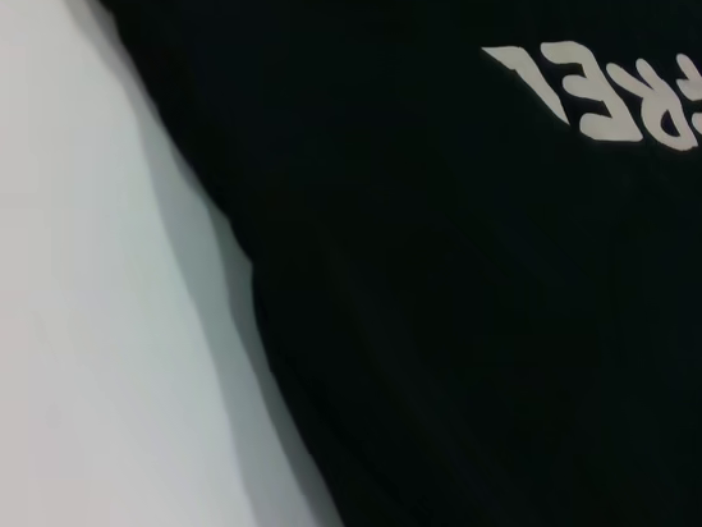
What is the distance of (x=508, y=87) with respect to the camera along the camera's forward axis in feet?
0.988

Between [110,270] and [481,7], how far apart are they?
0.645 ft

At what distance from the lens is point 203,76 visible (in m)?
0.233

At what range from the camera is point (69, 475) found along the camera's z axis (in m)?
0.173

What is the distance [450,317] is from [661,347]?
0.089 metres

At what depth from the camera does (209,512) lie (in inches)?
7.18

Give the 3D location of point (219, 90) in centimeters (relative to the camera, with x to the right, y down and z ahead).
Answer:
(-3.9, -5.2, 23.4)

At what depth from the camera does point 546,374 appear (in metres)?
0.235

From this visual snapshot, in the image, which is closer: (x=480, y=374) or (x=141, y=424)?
(x=141, y=424)

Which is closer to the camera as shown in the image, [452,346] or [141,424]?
[141,424]

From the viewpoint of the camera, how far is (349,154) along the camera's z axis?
9.53 inches

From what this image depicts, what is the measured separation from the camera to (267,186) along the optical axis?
22.2 centimetres

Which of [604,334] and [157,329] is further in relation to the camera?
[604,334]

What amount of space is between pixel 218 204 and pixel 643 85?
0.219m

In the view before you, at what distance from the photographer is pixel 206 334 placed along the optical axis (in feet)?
0.667

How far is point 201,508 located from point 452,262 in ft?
0.343

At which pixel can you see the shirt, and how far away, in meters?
[496, 322], 0.236 meters

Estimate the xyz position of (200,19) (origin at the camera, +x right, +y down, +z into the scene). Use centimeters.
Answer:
(-4.6, -7.5, 24.2)
